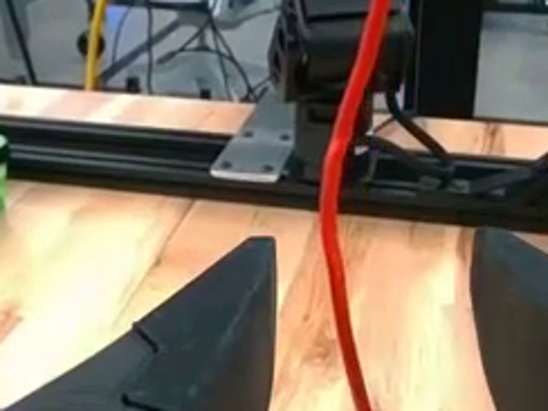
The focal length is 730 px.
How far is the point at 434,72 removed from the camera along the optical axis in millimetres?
905

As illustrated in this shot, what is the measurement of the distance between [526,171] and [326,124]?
0.14 meters

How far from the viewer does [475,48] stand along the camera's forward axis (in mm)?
878

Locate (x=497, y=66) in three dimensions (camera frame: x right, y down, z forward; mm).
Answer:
(921, -573, 2914)

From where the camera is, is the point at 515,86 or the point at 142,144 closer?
the point at 142,144

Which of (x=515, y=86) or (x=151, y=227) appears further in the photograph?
(x=515, y=86)

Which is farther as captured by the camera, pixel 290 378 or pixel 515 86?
pixel 515 86

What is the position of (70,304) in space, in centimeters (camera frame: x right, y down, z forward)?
(-11.7, 5.6, 43.6)

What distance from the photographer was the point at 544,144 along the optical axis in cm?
59.6

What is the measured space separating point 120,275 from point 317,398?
0.16 meters

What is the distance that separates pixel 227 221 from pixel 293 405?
0.17 meters

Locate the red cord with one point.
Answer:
[342, 138]

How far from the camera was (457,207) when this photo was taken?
0.49 metres

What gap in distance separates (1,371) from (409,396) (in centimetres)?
20.9

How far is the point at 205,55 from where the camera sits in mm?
2616

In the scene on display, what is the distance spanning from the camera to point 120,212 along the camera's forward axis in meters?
0.53

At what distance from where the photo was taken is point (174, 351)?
6.9 cm

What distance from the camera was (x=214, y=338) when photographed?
72 mm
